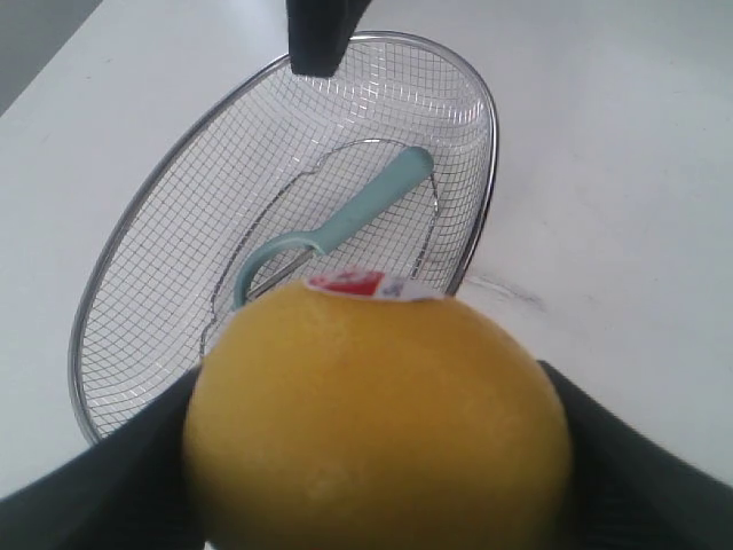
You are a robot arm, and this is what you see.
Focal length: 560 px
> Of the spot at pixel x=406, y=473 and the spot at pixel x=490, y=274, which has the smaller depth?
The spot at pixel x=406, y=473.
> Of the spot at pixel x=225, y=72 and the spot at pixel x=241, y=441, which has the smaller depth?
The spot at pixel x=241, y=441.
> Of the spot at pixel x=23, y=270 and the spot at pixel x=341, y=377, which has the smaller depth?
The spot at pixel x=341, y=377.
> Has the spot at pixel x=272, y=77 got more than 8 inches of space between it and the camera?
Yes.
